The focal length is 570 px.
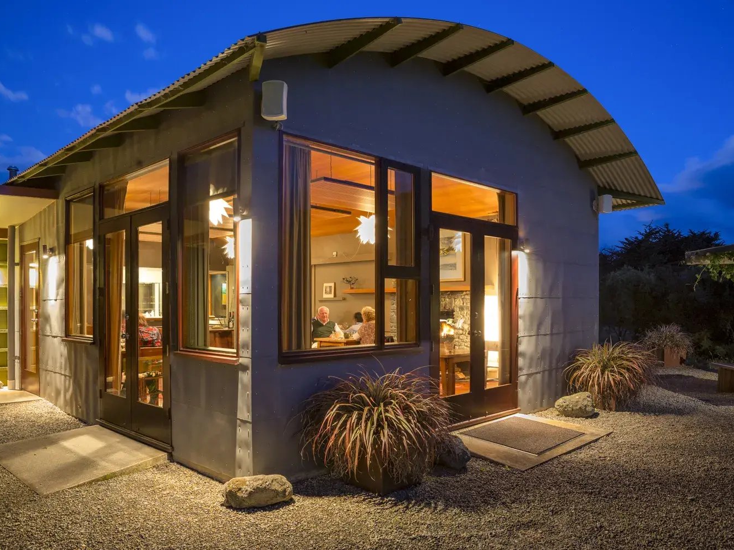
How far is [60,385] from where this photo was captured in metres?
7.23

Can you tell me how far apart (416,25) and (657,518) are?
4048mm

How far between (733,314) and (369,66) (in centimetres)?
1236

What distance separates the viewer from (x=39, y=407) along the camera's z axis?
7428mm

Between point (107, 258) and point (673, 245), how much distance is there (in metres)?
23.5

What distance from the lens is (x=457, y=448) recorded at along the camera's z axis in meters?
4.60

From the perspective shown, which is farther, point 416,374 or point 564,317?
point 564,317

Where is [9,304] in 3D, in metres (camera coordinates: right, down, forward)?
(-5.65, 0.47, 9.08)

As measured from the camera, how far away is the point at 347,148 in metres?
4.78

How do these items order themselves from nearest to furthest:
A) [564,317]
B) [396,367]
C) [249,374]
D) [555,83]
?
[249,374] → [396,367] → [555,83] → [564,317]

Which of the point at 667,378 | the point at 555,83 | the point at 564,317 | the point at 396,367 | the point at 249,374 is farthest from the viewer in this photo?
the point at 667,378

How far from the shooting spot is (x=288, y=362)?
4.23 m

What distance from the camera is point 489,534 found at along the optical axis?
11.1 ft

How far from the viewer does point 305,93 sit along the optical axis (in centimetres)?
449

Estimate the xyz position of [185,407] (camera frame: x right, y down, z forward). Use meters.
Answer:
(-1.51, 1.11, 4.77)

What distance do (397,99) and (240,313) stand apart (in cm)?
251

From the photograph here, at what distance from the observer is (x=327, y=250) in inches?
426

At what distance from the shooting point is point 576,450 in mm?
5233

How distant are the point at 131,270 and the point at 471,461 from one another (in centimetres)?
366

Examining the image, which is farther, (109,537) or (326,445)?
(326,445)

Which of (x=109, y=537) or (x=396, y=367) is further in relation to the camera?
(x=396, y=367)

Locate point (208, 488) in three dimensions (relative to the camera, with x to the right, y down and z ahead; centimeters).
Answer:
(-117, 158, 422)

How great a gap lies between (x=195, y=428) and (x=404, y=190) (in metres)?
2.76
